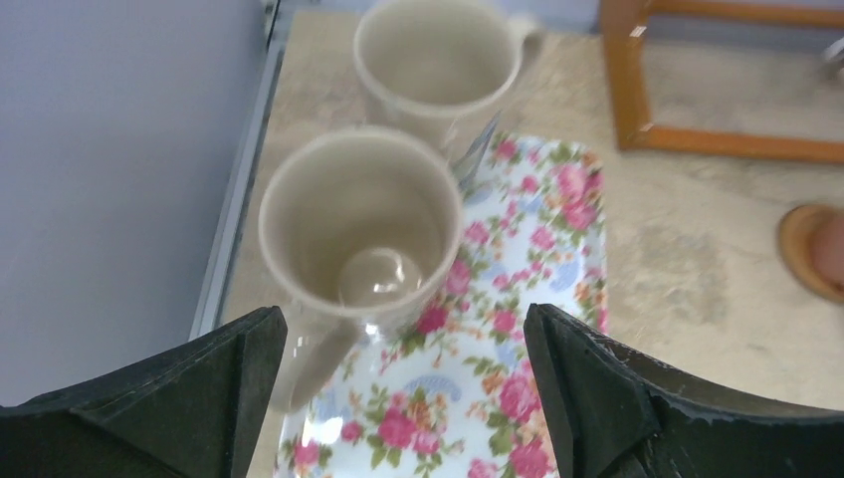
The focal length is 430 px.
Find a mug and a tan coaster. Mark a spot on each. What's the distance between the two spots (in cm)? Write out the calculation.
Mug: at (361, 203), depth ≈ 25.0 cm
Tan coaster: at (807, 216), depth ≈ 36.6 cm
Gap across the image ≈ 36.7 cm
Depth gap = 36.6 − 25.0 = 11.6 cm
Distance = √(gap across the image² + depth gap²) = √(36.7² + 11.6²) = 38.5 cm
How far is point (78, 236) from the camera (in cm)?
22.6
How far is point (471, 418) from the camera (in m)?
0.293
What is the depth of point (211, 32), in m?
0.348
